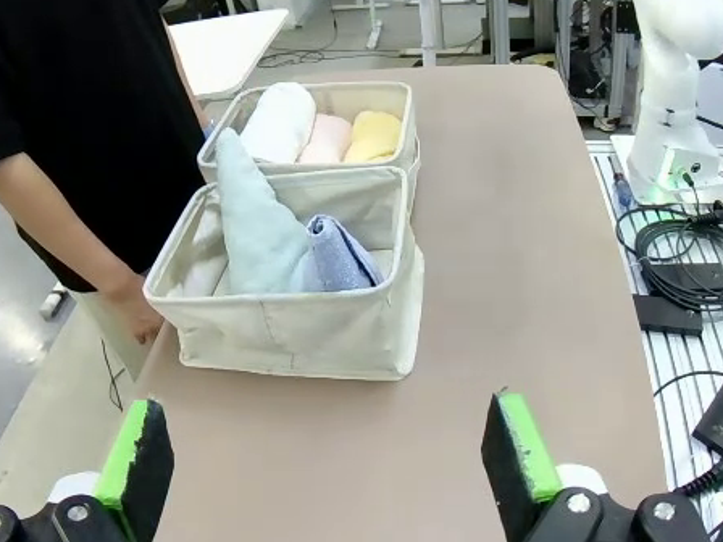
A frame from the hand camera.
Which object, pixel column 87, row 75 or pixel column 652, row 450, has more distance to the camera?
Pixel column 87, row 75
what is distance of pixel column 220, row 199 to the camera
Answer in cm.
68.4 centimetres
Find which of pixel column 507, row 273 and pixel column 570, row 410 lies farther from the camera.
Pixel column 507, row 273
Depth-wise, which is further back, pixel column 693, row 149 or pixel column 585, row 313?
Pixel column 693, row 149
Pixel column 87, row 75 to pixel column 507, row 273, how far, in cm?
59.9 centimetres
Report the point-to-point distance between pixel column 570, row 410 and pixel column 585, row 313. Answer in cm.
13.8 centimetres
